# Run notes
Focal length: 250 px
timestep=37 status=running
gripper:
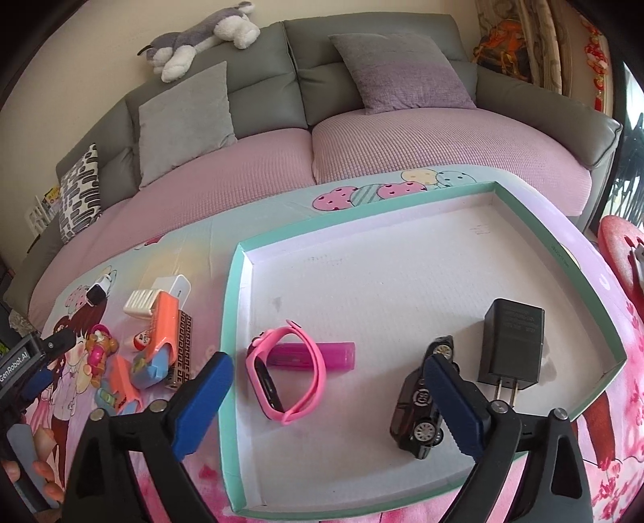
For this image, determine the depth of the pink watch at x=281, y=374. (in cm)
16.8 centimetres
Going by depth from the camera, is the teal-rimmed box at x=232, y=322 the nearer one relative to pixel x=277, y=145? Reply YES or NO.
YES
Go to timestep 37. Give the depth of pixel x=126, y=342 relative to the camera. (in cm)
20.4 centimetres
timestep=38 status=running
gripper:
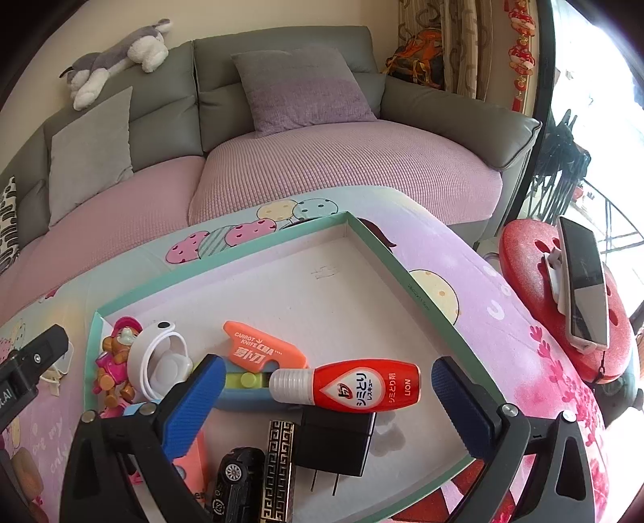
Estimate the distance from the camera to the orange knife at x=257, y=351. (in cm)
15.3 centimetres
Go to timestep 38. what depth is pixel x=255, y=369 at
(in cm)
14.7 centimetres
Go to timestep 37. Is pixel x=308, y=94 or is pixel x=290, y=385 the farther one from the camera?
pixel x=308, y=94
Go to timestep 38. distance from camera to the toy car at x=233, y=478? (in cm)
9.2 centimetres
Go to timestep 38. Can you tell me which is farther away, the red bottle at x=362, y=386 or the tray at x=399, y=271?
the tray
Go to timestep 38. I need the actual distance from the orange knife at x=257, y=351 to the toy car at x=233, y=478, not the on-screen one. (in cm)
8.4 centimetres
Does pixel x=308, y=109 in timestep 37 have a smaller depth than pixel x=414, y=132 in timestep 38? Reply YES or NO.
NO
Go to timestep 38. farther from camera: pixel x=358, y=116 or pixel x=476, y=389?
pixel x=358, y=116
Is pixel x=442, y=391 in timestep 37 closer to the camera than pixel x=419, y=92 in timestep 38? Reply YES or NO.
YES
